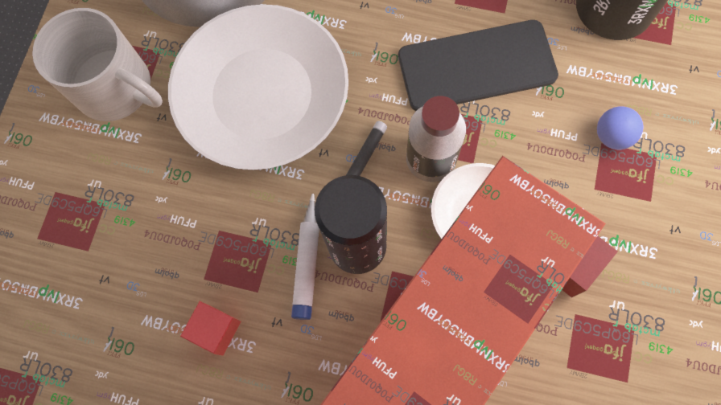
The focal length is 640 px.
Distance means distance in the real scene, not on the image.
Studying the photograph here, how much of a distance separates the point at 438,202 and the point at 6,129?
17.03 inches

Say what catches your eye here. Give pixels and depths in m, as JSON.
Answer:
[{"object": "marker", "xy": [368, 149], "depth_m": 0.603}, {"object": "phone", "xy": [478, 64], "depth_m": 0.627}, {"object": "block", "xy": [210, 329], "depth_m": 0.541}, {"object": "can", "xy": [353, 222], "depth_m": 0.458}]

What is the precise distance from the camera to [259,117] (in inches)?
24.60

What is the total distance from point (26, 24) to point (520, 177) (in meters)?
1.532

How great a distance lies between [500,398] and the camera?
0.549m

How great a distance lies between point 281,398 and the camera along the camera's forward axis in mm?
556

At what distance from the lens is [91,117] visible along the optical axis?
63.4 cm

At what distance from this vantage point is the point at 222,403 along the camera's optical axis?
21.91 inches

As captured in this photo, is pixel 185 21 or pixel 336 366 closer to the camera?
pixel 336 366

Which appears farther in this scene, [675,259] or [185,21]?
[185,21]

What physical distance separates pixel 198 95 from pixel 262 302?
214 mm

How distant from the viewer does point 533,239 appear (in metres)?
0.299

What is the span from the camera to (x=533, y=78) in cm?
62.1

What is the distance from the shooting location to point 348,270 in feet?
1.856

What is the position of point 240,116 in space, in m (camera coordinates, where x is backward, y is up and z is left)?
(-0.626, 0.084, 0.118)

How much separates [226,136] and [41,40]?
184 millimetres

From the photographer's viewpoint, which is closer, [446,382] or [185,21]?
[446,382]

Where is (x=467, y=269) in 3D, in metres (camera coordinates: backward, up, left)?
(-0.296, -0.031, -0.050)
